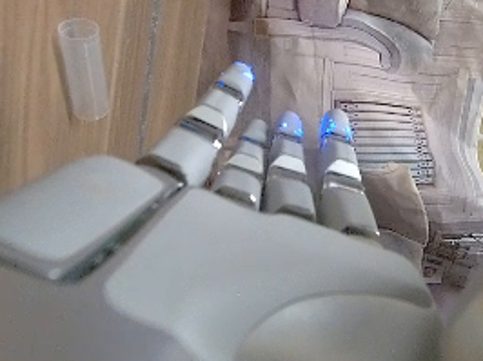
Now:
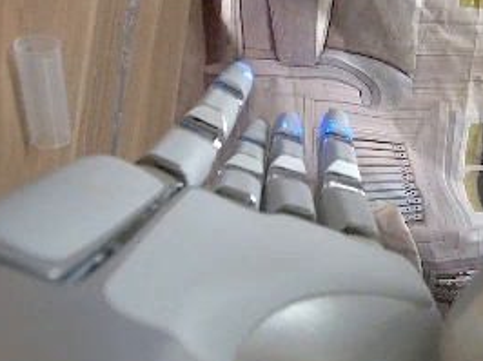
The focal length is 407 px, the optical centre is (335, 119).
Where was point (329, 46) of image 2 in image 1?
[352, 7]
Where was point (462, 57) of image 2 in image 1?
out of view
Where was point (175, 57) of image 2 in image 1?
[200, 14]
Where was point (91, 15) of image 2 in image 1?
out of view
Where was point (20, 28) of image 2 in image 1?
[63, 12]
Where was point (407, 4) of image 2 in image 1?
out of view
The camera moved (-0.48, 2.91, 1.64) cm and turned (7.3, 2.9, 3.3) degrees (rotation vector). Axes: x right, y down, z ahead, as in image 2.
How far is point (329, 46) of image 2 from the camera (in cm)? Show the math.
Match in image 1: (352, 7)
Lens distortion: small, but non-square pixels can throw off triangulation
Estimated depth: about 71.5 cm
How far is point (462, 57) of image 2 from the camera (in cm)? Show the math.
Match in image 1: out of view, so can't triangulate
Estimated depth: about 70.5 cm
